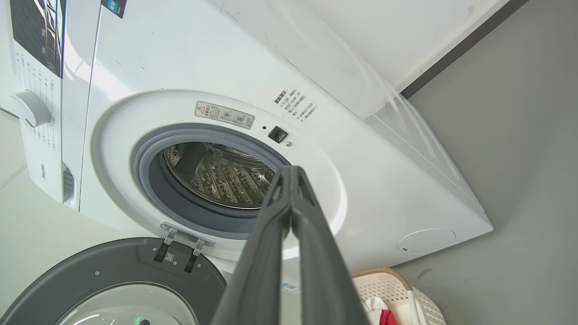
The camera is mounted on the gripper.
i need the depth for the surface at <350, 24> 73 centimeters
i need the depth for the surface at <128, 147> 38 centimeters
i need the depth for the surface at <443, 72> 79 centimeters
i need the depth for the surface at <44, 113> 33 centimeters
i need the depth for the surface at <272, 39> 25 centimeters
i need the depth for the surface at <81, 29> 24 centimeters
